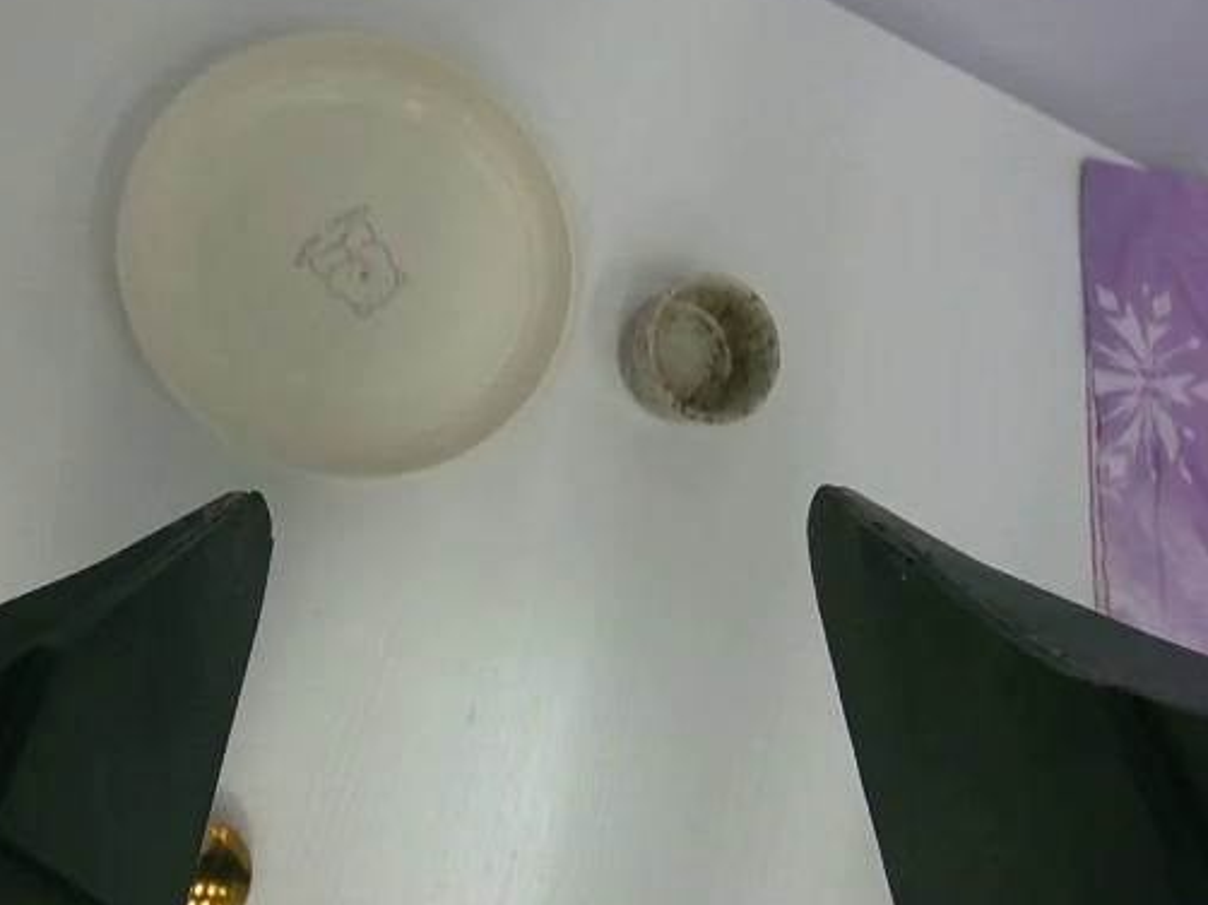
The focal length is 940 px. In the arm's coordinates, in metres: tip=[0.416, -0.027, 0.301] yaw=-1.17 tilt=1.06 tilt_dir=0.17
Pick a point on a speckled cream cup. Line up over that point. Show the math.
Speckled cream cup: pixel (701, 345)
Spot straight below the gripper: (303, 523)
Error right in the picture ≈ 0.197 m
Error up in the picture ≈ 0.090 m
Picture right, in the arm's axes = (cos(yaw), sin(yaw)) = (cos(-1.17), sin(-1.17)) = (0.390, -0.921)
Picture up, in the arm's axes = (-sin(yaw), cos(yaw)) = (0.921, 0.390)
Move = error right × picture right + error up × picture up = 0.197 × (0.390, -0.921) + 0.090 × (0.921, 0.390) = (0.160, -0.146) m
Target = tip + move = (0.416, -0.027) + (0.160, -0.146) = (0.576, -0.173) m
Distance to move = √(0.160² + (-0.146)²) = 0.217 m
Lined up before moving (within 0.02 m)? 0.217 ≥ 0.02, so no
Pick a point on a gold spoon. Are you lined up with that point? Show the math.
Gold spoon: pixel (220, 886)
Spot straight below the gripper: (303, 523)
Error right in the picture ≈ -0.030 m
Error up in the picture ≈ -0.145 m
Picture right, in the arm's axes = (cos(yaw), sin(yaw)) = (cos(-1.17), sin(-1.17)) = (0.390, -0.921)
Picture up, in the arm's axes = (-sin(yaw), cos(yaw)) = (0.921, 0.390)
Move = error right × picture right + error up × picture up = -0.030 × (0.390, -0.921) + (-0.145) × (0.921, 0.390) = (-0.145, -0.029) m
Target = tip + move = (0.416, -0.027) + (-0.145, -0.029) = (0.271, -0.056) m
Distance to move = √((-0.145)² + (-0.029)²) = 0.148 m
Lined up (within 0.02 m)? 0.148 ≥ 0.02, so no
